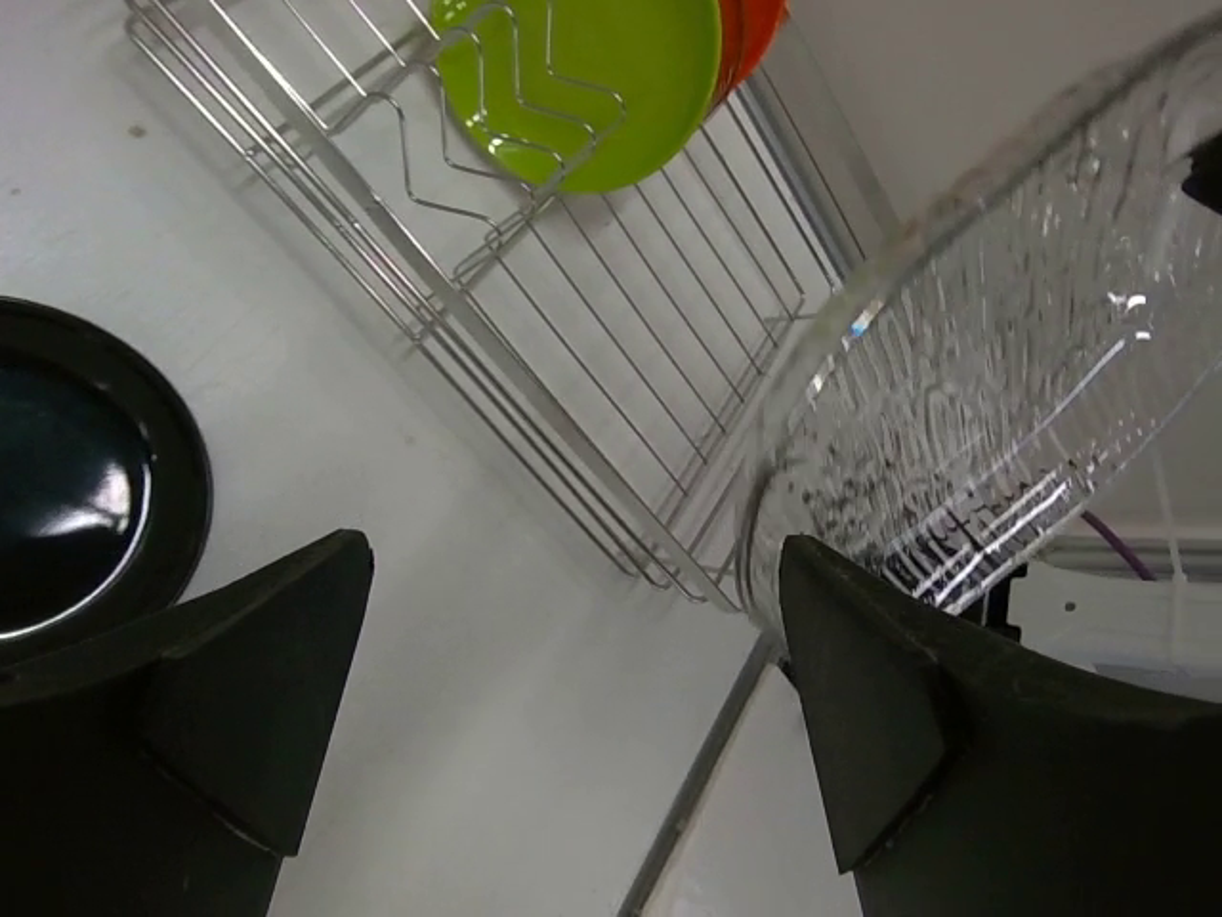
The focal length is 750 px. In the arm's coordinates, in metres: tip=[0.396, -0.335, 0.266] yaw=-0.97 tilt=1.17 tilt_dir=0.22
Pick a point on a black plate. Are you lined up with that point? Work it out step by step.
Black plate: at (104, 459)
Where the gripper would land if it went straight down: (234, 560)
Offset right in the picture ≈ -0.054 m
Offset up in the picture ≈ 0.041 m
Picture right, in the arm's axes = (cos(yaw), sin(yaw)) = (cos(-0.97), sin(-0.97)) = (0.565, -0.825)
Picture up, in the arm's axes = (-sin(yaw), cos(yaw)) = (0.825, 0.565)
Move = offset right × picture right + offset up × picture up = -0.054 × (0.565, -0.825) + 0.041 × (0.825, 0.565) = (0.003, 0.068) m
New position = tip + move = (0.396, -0.335) + (0.003, 0.068) = (0.399, -0.267) m
Length of the move = √(0.003² + 0.068²) = 0.068 m
Lined up (within 0.02 m)? 0.068 ≥ 0.02, so no
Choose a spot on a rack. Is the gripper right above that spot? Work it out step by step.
Rack: at (608, 329)
Where the gripper would land if it went straight down: (234, 560)
Offset right in the picture ≈ 0.214 m
Offset up in the picture ≈ 0.151 m
Picture right, in the arm's axes = (cos(yaw), sin(yaw)) = (cos(-0.97), sin(-0.97)) = (0.565, -0.825)
Picture up, in the arm's axes = (-sin(yaw), cos(yaw)) = (0.825, 0.565)
Move = offset right × picture right + offset up × picture up = 0.214 × (0.565, -0.825) + 0.151 × (0.825, 0.565) = (0.245, -0.091) m
New position = tip + move = (0.396, -0.335) + (0.245, -0.091) = (0.641, -0.426) m
Length of the move = √(0.245² + (-0.091)²) = 0.261 m
Lined up (within 0.02 m)? 0.261 ≥ 0.02, so no
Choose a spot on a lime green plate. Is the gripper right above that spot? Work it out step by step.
Lime green plate: at (646, 48)
Where the gripper would land if it went straight down: (234, 560)
Offset right in the picture ≈ 0.144 m
Offset up in the picture ≈ 0.253 m
Picture right, in the arm's axes = (cos(yaw), sin(yaw)) = (cos(-0.97), sin(-0.97)) = (0.565, -0.825)
Picture up, in the arm's axes = (-sin(yaw), cos(yaw)) = (0.825, 0.565)
Move = offset right × picture right + offset up × picture up = 0.144 × (0.565, -0.825) + 0.253 × (0.825, 0.565) = (0.290, 0.024) m
New position = tip + move = (0.396, -0.335) + (0.290, 0.024) = (0.686, -0.311) m
Length of the move = √(0.290² + 0.024²) = 0.291 m
Lined up (within 0.02 m)? 0.291 ≥ 0.02, so no
